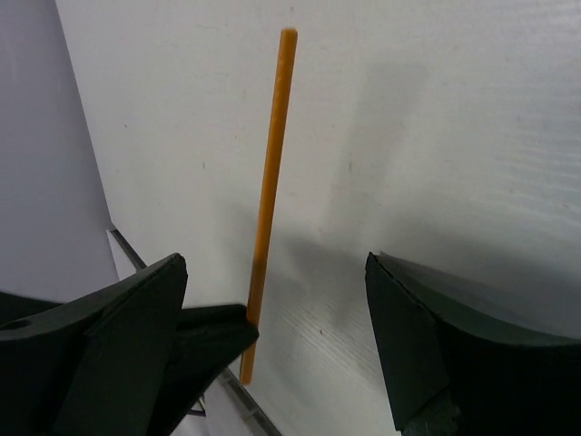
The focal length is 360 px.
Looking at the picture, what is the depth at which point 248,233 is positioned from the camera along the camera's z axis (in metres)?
0.234

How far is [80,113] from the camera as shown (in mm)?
623

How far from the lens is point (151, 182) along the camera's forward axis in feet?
1.249

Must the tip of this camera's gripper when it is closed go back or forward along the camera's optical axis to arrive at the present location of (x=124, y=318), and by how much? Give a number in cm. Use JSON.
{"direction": "back", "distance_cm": 5.7}

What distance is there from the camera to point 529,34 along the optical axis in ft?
0.285

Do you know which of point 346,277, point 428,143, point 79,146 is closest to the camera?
point 428,143

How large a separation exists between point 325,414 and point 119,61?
36.6 cm

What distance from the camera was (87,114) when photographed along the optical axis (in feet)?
1.862

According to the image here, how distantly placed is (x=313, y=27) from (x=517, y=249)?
11.0 cm

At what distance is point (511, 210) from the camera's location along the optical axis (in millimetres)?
101

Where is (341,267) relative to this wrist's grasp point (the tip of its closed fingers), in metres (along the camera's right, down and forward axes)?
(0.030, 0.004, 0.019)

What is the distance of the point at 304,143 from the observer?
16.5 cm

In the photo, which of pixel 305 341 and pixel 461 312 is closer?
pixel 461 312

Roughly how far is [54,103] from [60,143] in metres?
0.067

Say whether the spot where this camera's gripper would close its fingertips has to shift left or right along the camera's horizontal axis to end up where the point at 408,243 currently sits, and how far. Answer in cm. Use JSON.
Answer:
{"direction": "right", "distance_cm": 5.1}

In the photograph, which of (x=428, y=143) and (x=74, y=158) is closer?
(x=428, y=143)

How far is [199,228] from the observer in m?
0.304

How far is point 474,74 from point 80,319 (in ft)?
0.391

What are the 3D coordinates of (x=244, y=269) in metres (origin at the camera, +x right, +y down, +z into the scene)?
(-0.033, 0.033, 0.253)

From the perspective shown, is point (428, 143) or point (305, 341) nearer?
point (428, 143)

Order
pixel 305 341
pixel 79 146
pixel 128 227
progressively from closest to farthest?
pixel 305 341, pixel 128 227, pixel 79 146

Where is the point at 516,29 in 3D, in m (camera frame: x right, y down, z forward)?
(0.057, -0.049, 0.089)

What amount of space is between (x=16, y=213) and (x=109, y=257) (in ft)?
0.602

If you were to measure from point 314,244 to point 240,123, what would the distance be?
0.274 feet

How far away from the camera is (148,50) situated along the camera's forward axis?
11.17 inches

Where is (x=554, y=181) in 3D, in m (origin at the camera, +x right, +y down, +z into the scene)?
(0.068, -0.011, 0.091)

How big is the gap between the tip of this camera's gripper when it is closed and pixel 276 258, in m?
0.065
